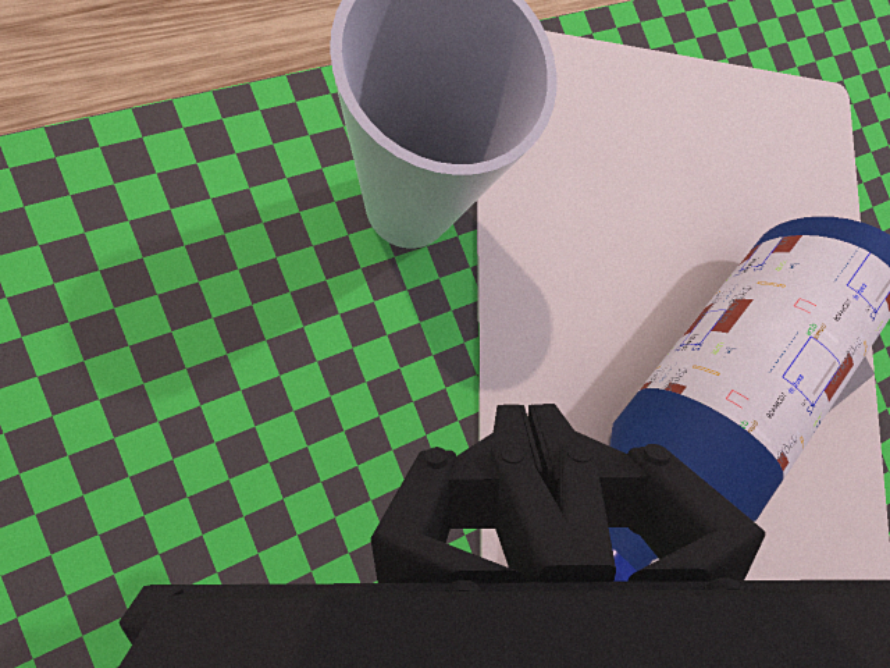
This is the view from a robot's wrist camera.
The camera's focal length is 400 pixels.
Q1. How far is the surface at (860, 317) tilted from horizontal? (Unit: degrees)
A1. 1°.

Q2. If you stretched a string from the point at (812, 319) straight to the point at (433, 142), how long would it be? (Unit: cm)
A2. 19.0 cm.

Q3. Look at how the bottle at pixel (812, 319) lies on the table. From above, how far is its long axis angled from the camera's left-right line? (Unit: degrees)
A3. 46°.

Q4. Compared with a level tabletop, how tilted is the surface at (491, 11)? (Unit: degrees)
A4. 85°.

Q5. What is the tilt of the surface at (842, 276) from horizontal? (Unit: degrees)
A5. 27°.

